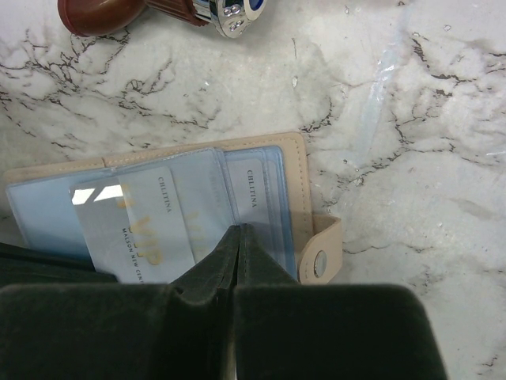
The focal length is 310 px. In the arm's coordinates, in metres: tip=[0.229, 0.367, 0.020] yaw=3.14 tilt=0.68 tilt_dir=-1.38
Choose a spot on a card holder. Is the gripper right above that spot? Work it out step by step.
Card holder: pixel (319, 245)
Spot straight below the gripper: (246, 225)
Offset right in the picture ~ 0.035 m
Offset up in the picture ~ 0.004 m
Picture right, in the arm's axes = (cos(yaw), sin(yaw)) = (cos(3.14), sin(3.14)) = (-1.000, 0.002)
Picture up, in the arm's axes = (-sin(yaw), cos(yaw)) = (-0.002, -1.000)
Move = offset right * picture right + offset up * picture up = 0.035 * (-1.000, 0.002) + 0.004 * (-0.002, -1.000) = (-0.035, -0.004) m
Goal = tip + move = (0.229, 0.367) + (-0.035, -0.004) = (0.194, 0.363) m
Length of the move = sqrt((-0.035)**2 + (-0.004)**2) = 0.035 m
Lined up (within 0.02 m)? 0.035 >= 0.02, so no
